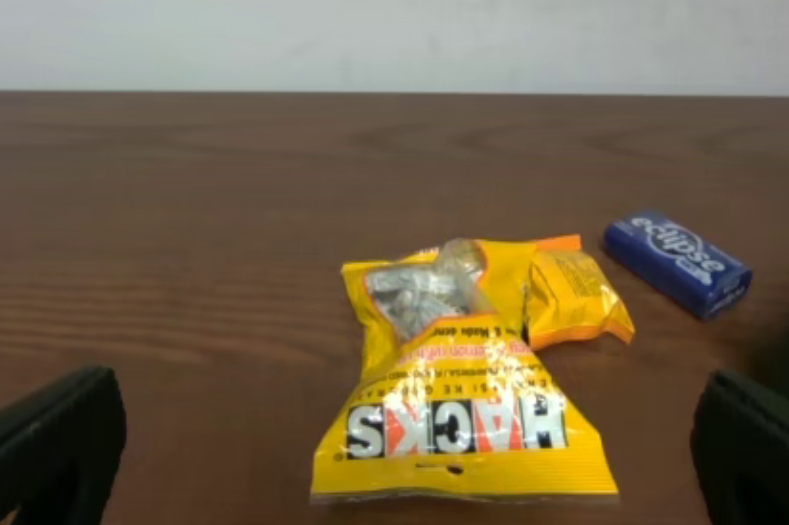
Query: The yellow packet located at (575, 305) sideways from the fingers: how far?
Result: To be in line with the yellow packet located at (575, 305), the fingertips should slide 8.7 cm to the right.
Query: fingertips to the yellow packet located at (575, 305), forward component along the gripper's pointing direction only?
Result: Measured along the approach axis, the fingertips are short of the yellow packet located at (575, 305) by 18.4 cm.
Query: Could you work out how far sideways the hand must move to line up with the blue wrapper located at (680, 265)?
Result: Measured sideways from the fingers, the position of the blue wrapper located at (680, 265) is 15.5 cm to the right.
Query: I want to know how far the blue wrapper located at (680, 265) is from the camera.
Result: The estimated depth of the blue wrapper located at (680, 265) from the camera is 34.7 cm.
